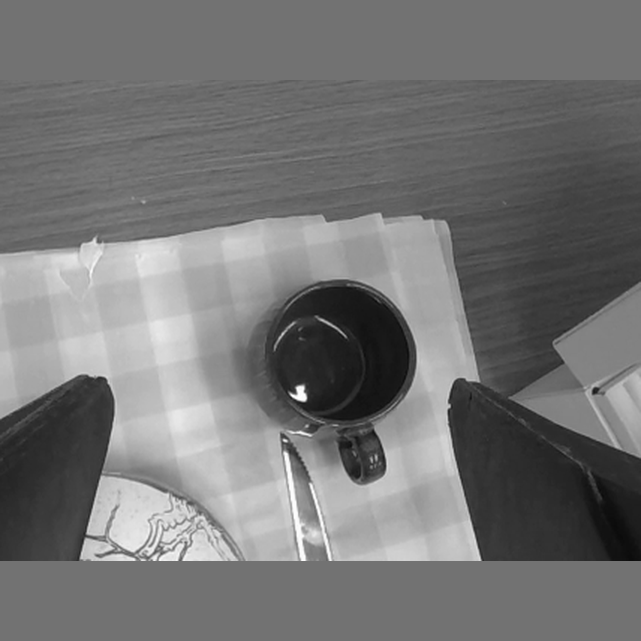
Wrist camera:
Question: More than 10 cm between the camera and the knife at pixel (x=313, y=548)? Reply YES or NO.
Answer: YES.

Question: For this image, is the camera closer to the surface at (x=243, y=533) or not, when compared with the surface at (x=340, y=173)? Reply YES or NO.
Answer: YES.

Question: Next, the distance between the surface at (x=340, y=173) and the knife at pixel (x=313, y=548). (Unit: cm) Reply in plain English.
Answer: Roughly 22.8 cm.

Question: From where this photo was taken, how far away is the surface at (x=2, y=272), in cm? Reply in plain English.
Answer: Estimated at 31.6 cm.

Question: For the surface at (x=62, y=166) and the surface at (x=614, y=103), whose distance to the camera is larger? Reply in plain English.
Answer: The surface at (x=614, y=103) is further.

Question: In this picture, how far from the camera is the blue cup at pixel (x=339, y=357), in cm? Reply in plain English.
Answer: Looks like 34.8 cm.

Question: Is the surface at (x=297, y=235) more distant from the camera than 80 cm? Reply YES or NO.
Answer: NO.

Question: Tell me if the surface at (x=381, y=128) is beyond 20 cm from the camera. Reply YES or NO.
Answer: YES.

